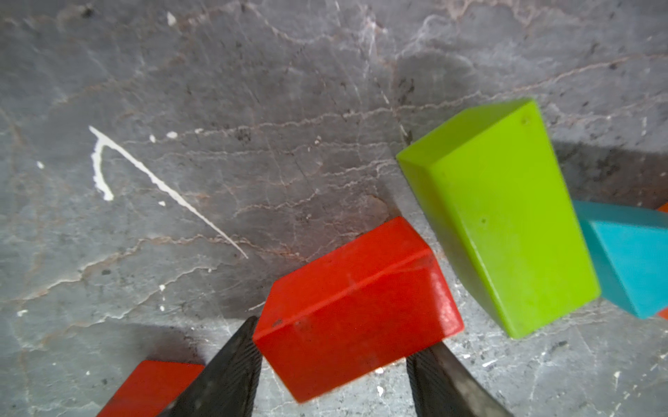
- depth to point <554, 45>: 7.9cm
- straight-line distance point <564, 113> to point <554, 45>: 2.2cm
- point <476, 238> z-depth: 6.3cm
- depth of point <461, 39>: 7.8cm
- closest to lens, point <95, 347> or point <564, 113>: Point <564, 113>
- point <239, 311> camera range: 10.2cm
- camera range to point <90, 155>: 8.5cm
